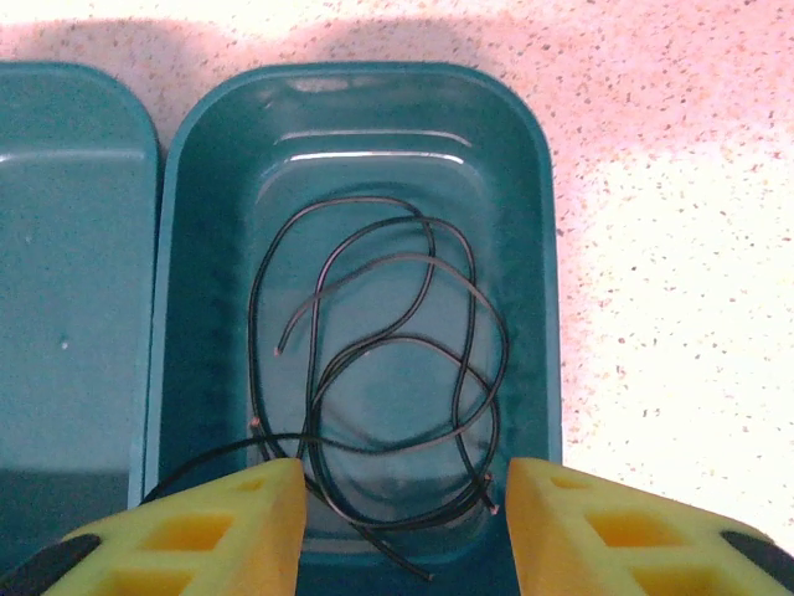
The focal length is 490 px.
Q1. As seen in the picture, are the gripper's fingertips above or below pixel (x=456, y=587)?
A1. Above.

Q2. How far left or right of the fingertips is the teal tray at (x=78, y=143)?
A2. Left: 7.0 inches.

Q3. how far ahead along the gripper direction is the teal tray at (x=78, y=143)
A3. 8.2 inches.

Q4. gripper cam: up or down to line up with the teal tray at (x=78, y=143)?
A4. Up.

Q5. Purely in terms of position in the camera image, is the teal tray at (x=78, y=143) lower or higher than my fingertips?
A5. Higher.

